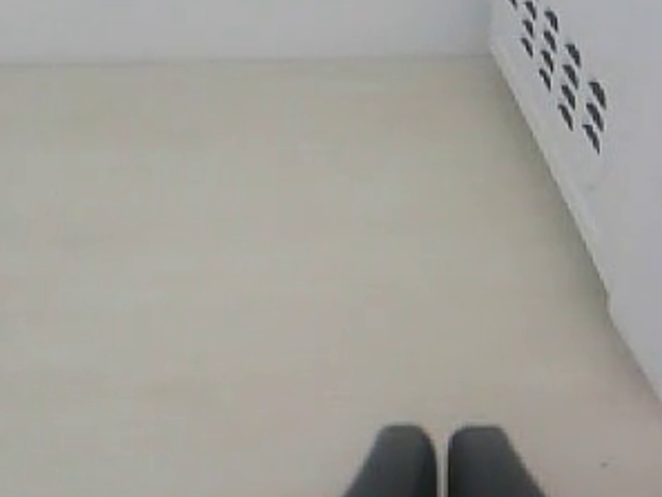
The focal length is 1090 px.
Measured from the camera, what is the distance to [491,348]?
430mm

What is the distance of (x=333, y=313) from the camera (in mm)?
455

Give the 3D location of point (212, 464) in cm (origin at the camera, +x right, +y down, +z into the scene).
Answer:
(-4.0, 7.4, 38.3)

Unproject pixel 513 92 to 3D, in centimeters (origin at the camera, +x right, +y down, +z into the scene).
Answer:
(10.0, -8.5, 59.2)

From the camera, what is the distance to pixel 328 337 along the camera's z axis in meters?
0.441

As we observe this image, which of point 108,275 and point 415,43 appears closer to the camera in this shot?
point 108,275

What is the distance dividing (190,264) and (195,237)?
0.074ft

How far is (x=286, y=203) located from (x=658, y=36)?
0.212 metres

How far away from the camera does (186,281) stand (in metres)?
0.477

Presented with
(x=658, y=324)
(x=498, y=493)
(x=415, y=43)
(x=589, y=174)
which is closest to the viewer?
(x=498, y=493)

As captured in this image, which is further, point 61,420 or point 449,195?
point 449,195

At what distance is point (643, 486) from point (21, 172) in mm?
345

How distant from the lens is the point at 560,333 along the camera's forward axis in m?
0.439

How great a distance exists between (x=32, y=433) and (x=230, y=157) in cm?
21.1

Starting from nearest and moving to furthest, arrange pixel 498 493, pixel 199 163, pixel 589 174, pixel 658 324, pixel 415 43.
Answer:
pixel 498 493 → pixel 658 324 → pixel 589 174 → pixel 199 163 → pixel 415 43

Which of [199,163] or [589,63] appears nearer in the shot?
[589,63]

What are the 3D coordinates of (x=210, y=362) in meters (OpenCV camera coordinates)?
(-0.046, 0.044, 0.430)

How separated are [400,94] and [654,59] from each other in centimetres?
26.2

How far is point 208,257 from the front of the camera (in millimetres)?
494

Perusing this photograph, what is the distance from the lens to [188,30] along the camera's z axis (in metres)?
0.653

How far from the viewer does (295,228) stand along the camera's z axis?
51.1cm

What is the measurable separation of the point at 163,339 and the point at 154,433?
55mm

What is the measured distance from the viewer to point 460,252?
0.490 metres
